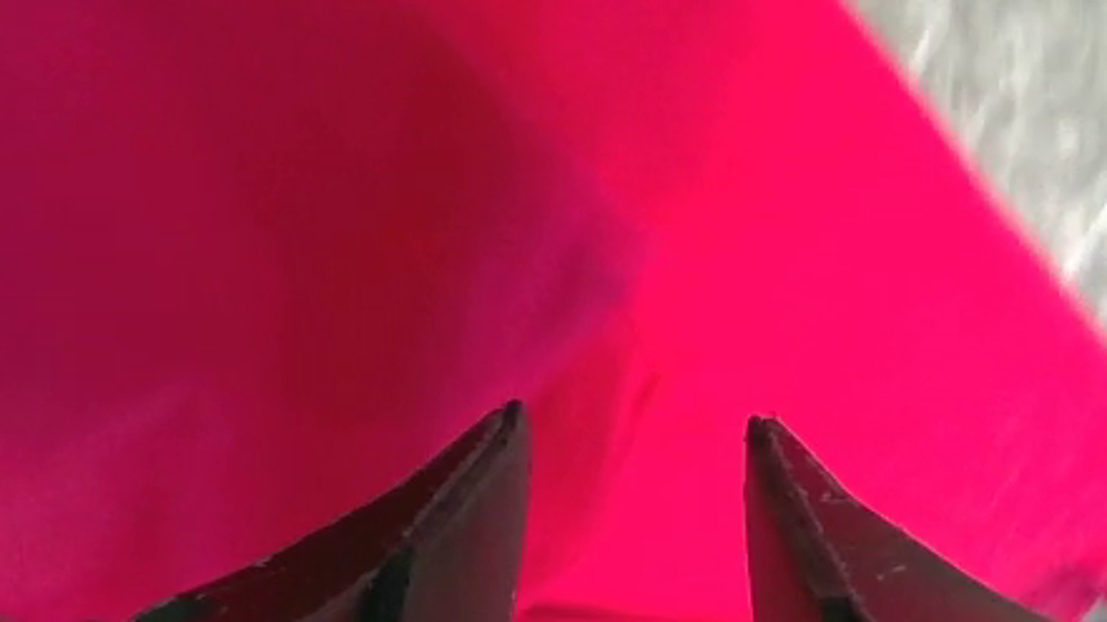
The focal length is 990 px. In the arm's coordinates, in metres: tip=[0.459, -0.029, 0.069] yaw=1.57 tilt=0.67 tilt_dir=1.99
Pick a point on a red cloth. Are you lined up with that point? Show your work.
Red cloth: pixel (362, 79)
Going straight down, the gripper lands at: (485, 280)
Error right in the image: about -0.015 m
Error up in the image: about 0.043 m
Image right, in the arm's axes = (cos(yaw), sin(yaw)) = (cos(1.57), sin(1.57)) = (0.001, 1.000)
Image up, in the arm's axes = (-sin(yaw), cos(yaw)) = (-1.000, 0.001)
Move = error right * image right + error up * image up = -0.015 * (0.001, 1.000) + 0.043 * (-1.000, 0.001) = (-0.043, -0.015) m
Goal = tip + move = (0.459, -0.029) + (-0.043, -0.015) = (0.416, -0.044) m
Length of the move = sqrt((-0.043)^2 + (-0.015)^2) = 0.046 m
Lined up (within 0.02 m)? 0.046 >= 0.02, so no
